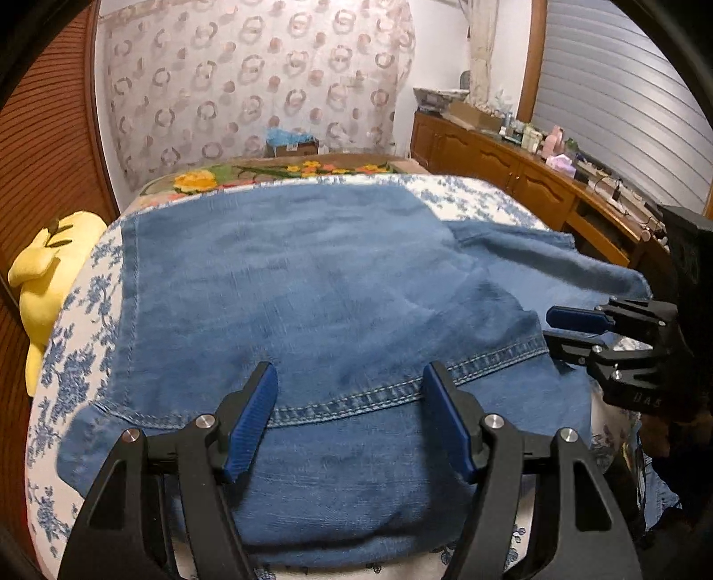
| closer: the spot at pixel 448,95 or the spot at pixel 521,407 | the spot at pixel 521,407 |
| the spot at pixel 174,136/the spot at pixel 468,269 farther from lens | the spot at pixel 174,136 |
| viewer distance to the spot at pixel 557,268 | 0.252 metres |
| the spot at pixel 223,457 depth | 0.063 metres |
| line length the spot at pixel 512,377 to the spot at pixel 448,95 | 2.087 metres |
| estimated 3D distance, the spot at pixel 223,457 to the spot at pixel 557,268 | 0.348 metres |
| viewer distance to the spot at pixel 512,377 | 0.121 metres |
